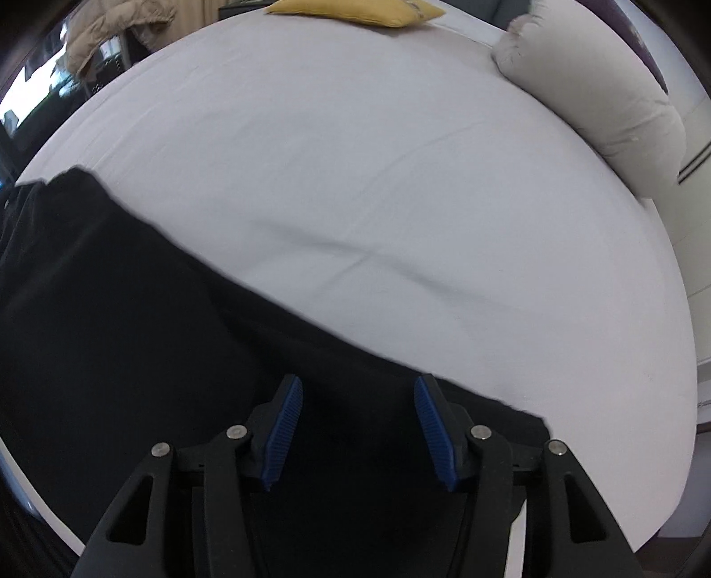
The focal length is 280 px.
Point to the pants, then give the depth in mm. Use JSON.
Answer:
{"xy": [132, 311], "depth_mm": 126}

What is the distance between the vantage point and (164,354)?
0.395 ft

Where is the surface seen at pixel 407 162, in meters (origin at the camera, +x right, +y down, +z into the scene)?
(0.047, -0.118, 0.232)

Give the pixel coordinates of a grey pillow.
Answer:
(601, 101)

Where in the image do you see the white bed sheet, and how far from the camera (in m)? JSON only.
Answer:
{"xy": [400, 176], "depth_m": 0.222}

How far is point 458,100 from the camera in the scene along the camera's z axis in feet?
1.044

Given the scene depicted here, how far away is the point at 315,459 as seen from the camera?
0.116m

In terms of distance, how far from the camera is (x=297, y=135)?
0.725 ft

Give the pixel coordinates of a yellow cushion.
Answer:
(356, 9)

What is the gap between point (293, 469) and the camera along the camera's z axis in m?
0.112

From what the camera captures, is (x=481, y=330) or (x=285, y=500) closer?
(x=285, y=500)

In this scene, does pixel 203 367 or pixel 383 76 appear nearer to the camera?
pixel 203 367

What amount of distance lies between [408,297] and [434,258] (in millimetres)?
40

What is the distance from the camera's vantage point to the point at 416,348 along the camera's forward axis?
0.552 feet

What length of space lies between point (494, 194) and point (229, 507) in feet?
0.992

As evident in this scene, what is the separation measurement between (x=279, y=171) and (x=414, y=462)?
0.735 feet

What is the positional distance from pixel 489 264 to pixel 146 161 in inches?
12.99

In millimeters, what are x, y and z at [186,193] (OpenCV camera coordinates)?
(-135, -78, 180)

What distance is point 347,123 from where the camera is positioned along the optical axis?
0.240 meters

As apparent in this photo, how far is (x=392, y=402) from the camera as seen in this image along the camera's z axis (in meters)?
0.136
